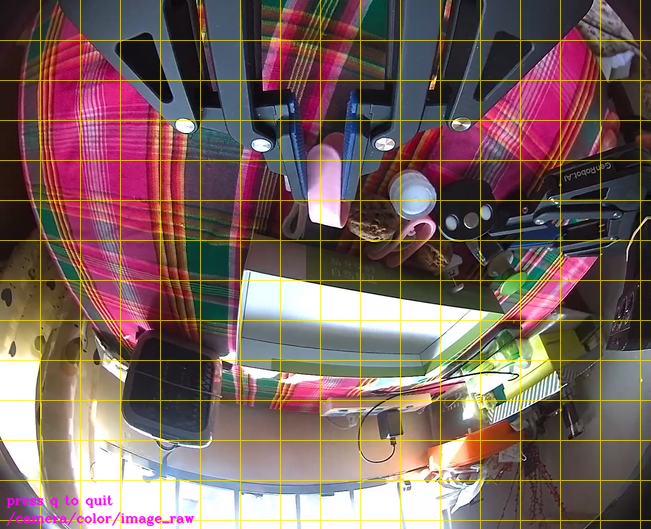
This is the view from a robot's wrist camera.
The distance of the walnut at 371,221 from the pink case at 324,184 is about 0.036 m.
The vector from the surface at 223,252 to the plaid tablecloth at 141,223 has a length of 0.073 m.
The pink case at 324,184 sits 0.119 m from the camera.
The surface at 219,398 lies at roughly 0.246 m from the camera.
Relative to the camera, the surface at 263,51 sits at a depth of 0.093 m.
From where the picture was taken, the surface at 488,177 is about 0.146 m away.
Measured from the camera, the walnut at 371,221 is 0.139 m away.
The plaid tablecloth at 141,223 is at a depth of 0.153 m.
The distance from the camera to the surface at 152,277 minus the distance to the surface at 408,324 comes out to -0.064 m.
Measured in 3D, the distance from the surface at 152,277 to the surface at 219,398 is 0.165 m.
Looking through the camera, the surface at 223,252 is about 0.178 m away.
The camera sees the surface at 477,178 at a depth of 0.147 m.
